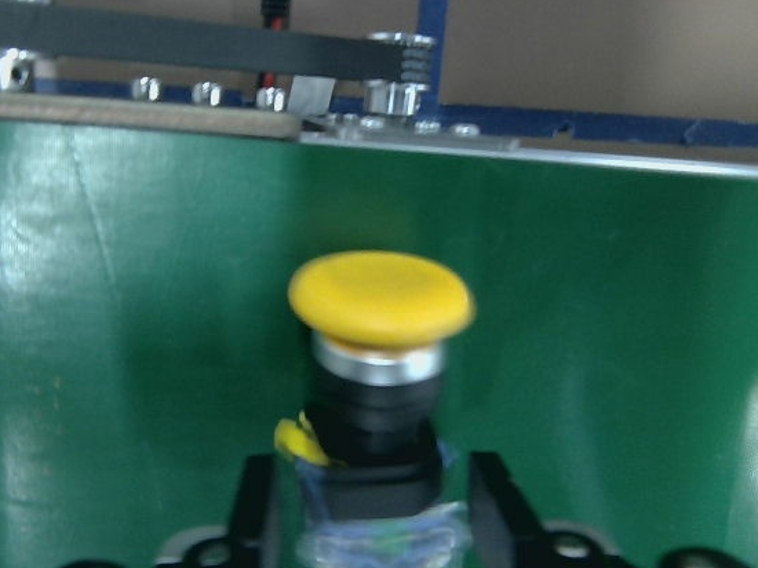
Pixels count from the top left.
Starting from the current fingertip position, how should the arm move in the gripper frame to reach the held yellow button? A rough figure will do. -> Estimate: 0.00 meters to the right, 0.05 meters up and 0.02 meters back.
